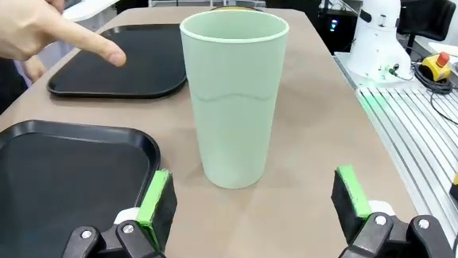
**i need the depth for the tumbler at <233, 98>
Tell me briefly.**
Measured from the camera, the tumbler at <233, 98> is 21.5cm away.

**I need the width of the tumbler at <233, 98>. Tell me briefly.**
In reality, the tumbler at <233, 98> is 7.4cm wide.

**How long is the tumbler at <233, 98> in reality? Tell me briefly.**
The object referred to as the tumbler at <233, 98> is roughly 17.0cm long.

